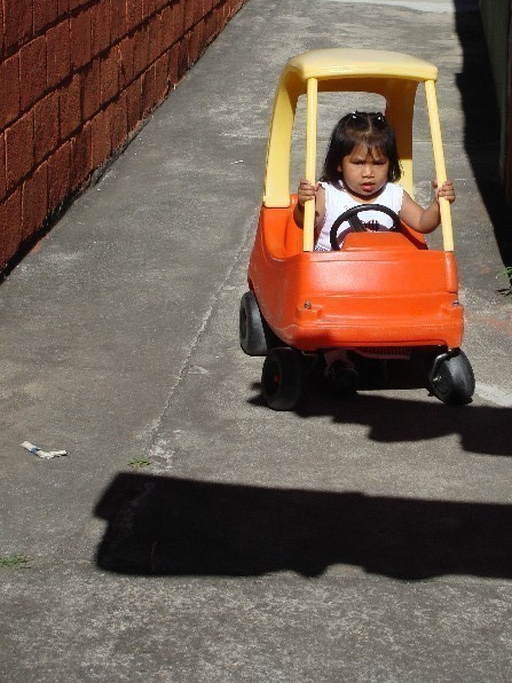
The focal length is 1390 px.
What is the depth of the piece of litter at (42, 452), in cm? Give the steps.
Endpoints: (20, 445), (66, 455)
Actual size ≈ 16.1 cm
Apparent size = sqrt((66 - 20)^2 + (455 - 445)^2) = 47 px
Depth = focal length * actual size / apparent size = 1390 * 16.1 / 47 = 476.1 cm
